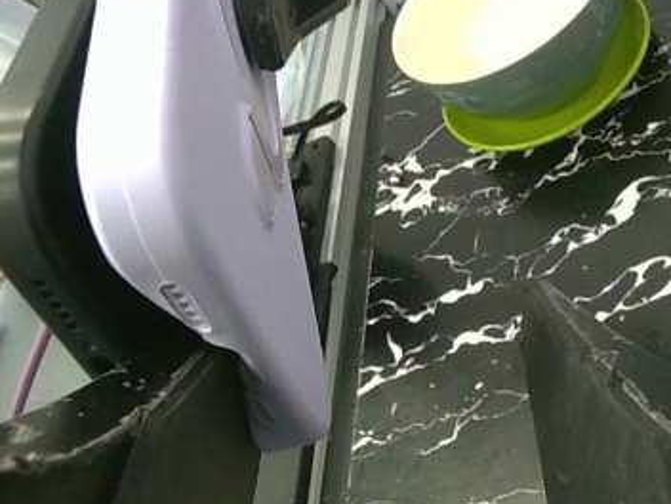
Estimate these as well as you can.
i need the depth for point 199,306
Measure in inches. I'd say 3.9 in.
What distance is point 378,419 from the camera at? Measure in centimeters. Its depth is about 43.1 cm.
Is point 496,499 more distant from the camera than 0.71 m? no
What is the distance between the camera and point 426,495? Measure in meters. That's 0.386 m.
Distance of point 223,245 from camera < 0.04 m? no
